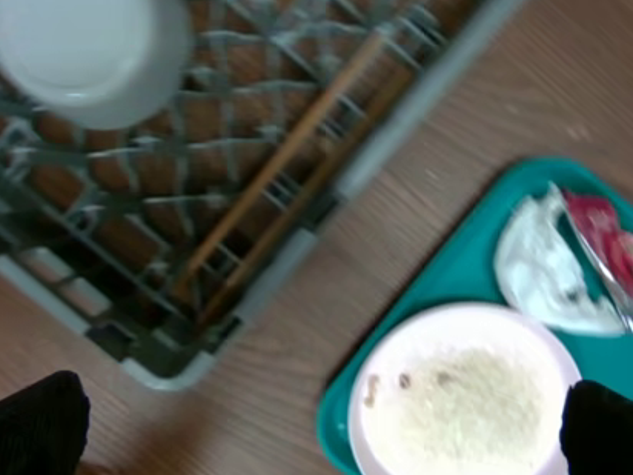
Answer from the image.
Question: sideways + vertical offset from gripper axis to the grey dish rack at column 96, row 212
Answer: Left: 17.3 centimeters, then down: 8.4 centimeters.

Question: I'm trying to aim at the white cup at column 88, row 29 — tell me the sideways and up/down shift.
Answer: Left: 13.6 centimeters, then up: 4.7 centimeters.

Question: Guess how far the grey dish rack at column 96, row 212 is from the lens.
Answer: 37.2 centimeters.

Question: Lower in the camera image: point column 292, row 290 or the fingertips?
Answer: The fingertips.

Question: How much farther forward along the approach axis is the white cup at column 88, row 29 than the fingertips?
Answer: 23.0 centimeters.

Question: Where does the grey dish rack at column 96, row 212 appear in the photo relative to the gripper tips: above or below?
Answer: Above.

